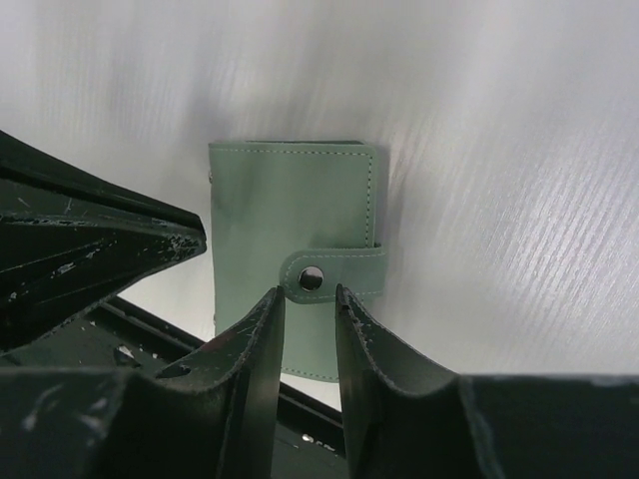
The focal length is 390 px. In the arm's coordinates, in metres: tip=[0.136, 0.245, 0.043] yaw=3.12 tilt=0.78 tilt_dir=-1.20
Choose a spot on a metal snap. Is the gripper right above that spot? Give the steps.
Metal snap: at (312, 276)
Going straight down, the gripper lands at: (313, 293)
Gap right in the image ≈ -0.001 m
Gap up in the image ≈ 0.006 m
Image right, in the arm's axes = (cos(yaw), sin(yaw)) = (cos(3.12), sin(3.12)) = (-1.000, 0.022)
Image up, in the arm's axes = (-sin(yaw), cos(yaw)) = (-0.022, -1.000)
Move = gap right · image right + gap up · image up = -0.001 · (-1.000, 0.022) + 0.006 · (-0.022, -1.000) = (0.001, -0.006) m
Goal = tip + move = (0.136, 0.245) + (0.001, -0.006) = (0.137, 0.239) m
Distance to move = √(0.001² + (-0.006)²) = 0.006 m
Lined up (within 0.02 m)? 0.006 < 0.02, so yes
